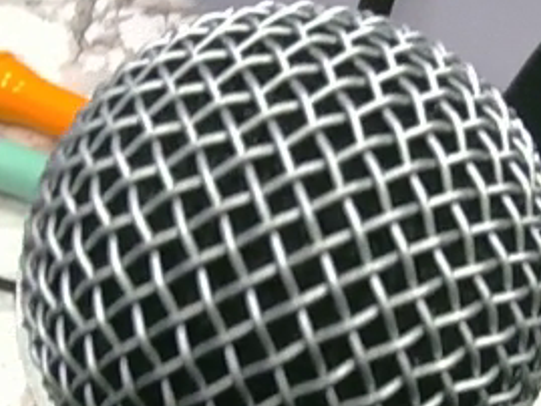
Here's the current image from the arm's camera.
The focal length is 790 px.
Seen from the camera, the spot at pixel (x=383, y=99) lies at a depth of 7.7 centimeters.
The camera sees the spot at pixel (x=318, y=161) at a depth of 7.3 centimeters.
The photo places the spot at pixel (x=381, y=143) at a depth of 7.4 centimeters.
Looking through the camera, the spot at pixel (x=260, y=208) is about 7.2 centimeters away.
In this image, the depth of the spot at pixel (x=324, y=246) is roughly 7.1 centimeters.
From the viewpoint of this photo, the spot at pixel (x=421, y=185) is 7.4 centimeters away.
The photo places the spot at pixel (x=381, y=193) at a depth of 7.3 centimeters.
